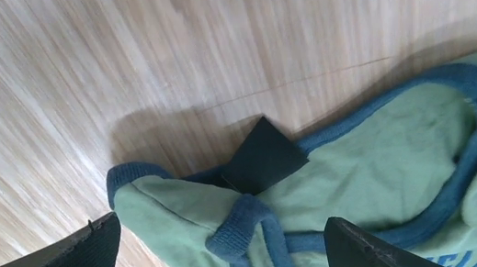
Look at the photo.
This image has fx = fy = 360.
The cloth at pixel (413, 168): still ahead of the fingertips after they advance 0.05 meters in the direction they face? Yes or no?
yes
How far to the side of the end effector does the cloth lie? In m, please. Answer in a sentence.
It's 0.122 meters right.
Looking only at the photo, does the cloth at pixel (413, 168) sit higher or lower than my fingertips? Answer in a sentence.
The cloth at pixel (413, 168) is higher in the photo.
